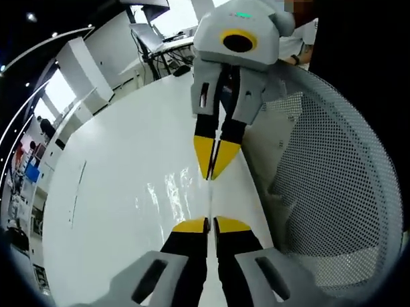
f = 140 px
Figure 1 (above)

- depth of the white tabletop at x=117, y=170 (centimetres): 35.1
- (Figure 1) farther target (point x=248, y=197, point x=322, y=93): point x=248, y=197
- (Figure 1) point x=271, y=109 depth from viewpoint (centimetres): 22.8
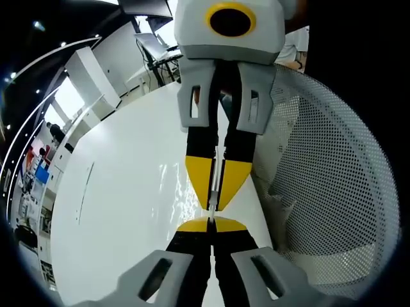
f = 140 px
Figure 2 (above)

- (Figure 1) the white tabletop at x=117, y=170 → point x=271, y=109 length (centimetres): 41.3
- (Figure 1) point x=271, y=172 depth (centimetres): 23.6
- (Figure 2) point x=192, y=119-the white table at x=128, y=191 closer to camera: point x=192, y=119
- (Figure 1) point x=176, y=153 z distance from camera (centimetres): 32.6
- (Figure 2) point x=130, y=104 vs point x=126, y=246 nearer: point x=126, y=246
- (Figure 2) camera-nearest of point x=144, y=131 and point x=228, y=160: point x=228, y=160
